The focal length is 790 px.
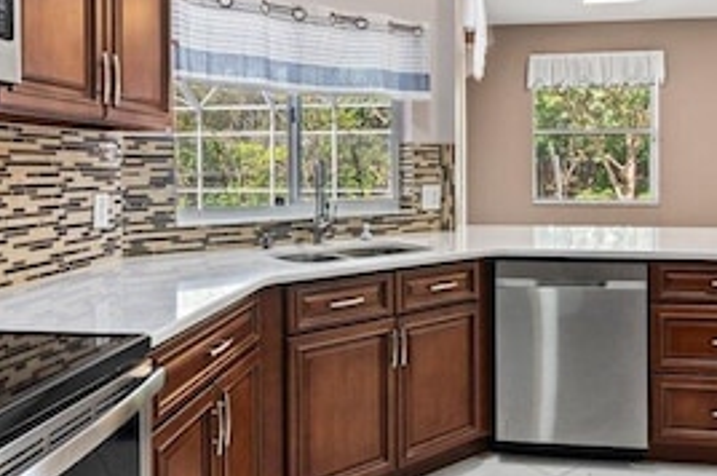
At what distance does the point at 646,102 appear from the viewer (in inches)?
273

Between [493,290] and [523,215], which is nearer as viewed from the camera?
[493,290]

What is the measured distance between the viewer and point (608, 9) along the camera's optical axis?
6.41 metres

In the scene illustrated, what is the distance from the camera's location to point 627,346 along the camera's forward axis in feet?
10.4

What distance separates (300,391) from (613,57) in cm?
534

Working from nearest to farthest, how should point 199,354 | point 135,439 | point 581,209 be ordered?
point 135,439, point 199,354, point 581,209

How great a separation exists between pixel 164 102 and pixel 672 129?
5.60 meters

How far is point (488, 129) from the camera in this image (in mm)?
7145

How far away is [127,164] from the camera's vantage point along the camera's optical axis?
9.10 feet

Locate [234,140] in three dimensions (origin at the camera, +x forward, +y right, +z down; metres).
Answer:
(3.20, -0.51, -0.41)

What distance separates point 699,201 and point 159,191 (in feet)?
17.9

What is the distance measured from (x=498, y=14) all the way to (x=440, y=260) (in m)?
4.29

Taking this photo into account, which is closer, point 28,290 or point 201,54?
point 28,290

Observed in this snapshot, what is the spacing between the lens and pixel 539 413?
320 centimetres

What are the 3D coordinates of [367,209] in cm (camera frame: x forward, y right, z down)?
(354, 4, -14)

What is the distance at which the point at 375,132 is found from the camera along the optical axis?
11.9 feet

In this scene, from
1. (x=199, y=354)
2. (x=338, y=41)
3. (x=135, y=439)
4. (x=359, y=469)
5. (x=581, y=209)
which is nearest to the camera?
(x=135, y=439)

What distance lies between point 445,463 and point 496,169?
441cm

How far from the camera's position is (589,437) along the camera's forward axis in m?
3.21

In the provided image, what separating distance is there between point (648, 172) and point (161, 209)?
5249 mm

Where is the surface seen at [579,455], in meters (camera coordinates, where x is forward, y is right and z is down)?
(3.26, 0.89, 0.87)

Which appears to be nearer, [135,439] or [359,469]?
[135,439]

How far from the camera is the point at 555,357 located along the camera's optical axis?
3.17 m
